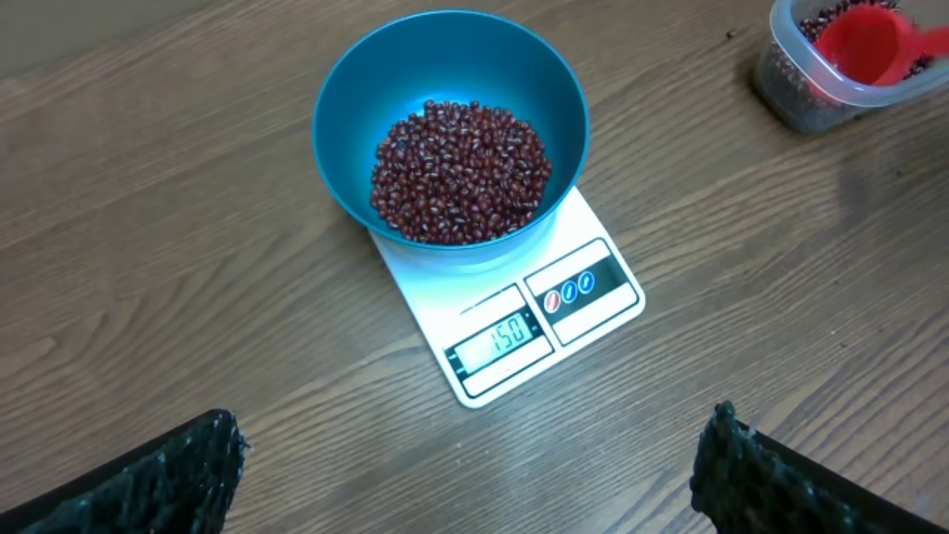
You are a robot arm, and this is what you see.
**Is the pointing axis of your fingers within 0.34 inches of the blue bowl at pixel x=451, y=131? (Y/N)**
N

**Robot, how far are your fingertips from the white scale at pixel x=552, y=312?**
About 9.9 inches from the white scale.

**Is the gripper going to be short of the blue bowl even after moving 20 inches in the direction it points? (Y/N)**
N

